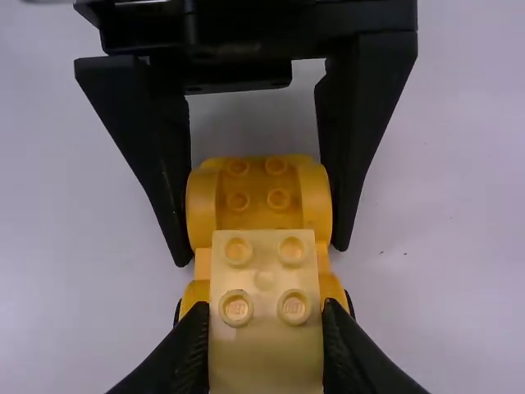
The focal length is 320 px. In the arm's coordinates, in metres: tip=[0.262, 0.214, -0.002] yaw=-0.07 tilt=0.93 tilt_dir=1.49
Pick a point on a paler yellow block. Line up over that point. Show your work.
Paler yellow block: pixel (264, 274)
Where the gripper would land: (265, 318)
Error right in the picture ≈ 0.000 m
Error up in the picture ≈ 0.012 m
Picture right, in the arm's axes = (cos(yaw), sin(yaw)) = (cos(-0.07), sin(-0.07)) = (0.998, -0.070)
Picture up, in the arm's axes = (-sin(yaw), cos(yaw)) = (0.070, 0.998)
Move = error right × picture right + error up × picture up = 0.000 × (0.998, -0.070) + 0.012 × (0.070, 0.998) = (0.001, 0.012) m
Target = tip + move = (0.262, 0.214) + (0.001, 0.012) = (0.263, 0.226) m
Length of the move = √(0.001² + 0.012²) = 0.012 m
Already lined up (within 0.02 m)? 0.012 < 0.02, so yes
